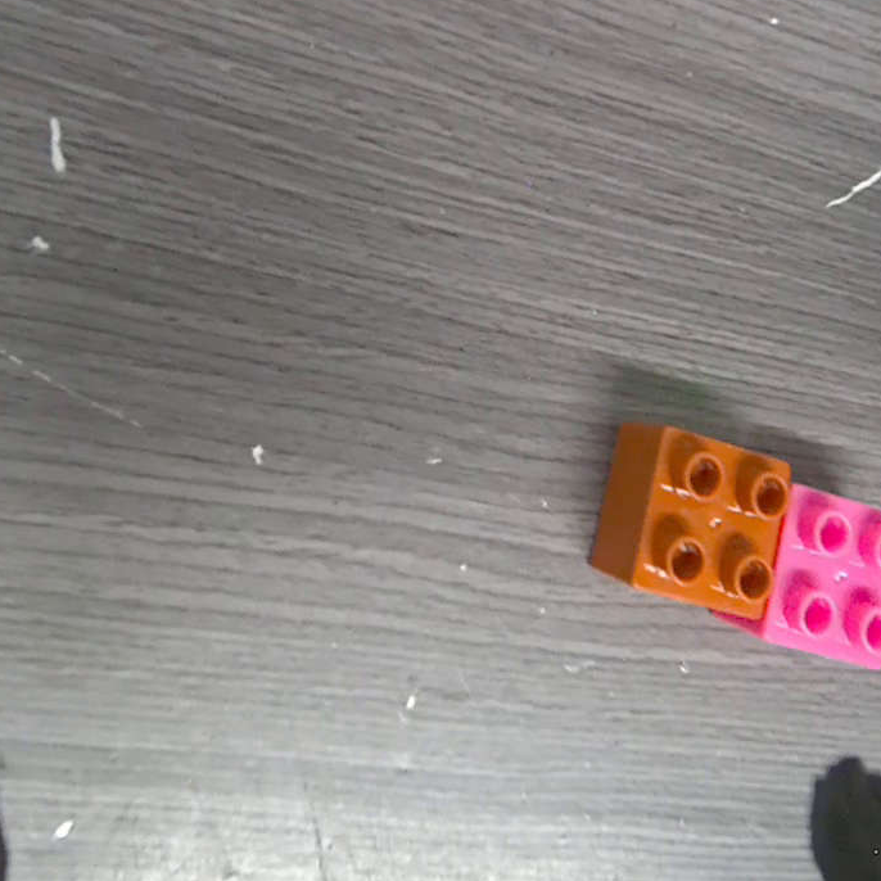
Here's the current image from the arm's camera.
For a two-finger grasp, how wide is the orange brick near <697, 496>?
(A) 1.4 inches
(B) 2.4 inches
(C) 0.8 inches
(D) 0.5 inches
(A)
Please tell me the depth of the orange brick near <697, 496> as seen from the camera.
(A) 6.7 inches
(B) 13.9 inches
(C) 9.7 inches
(A)
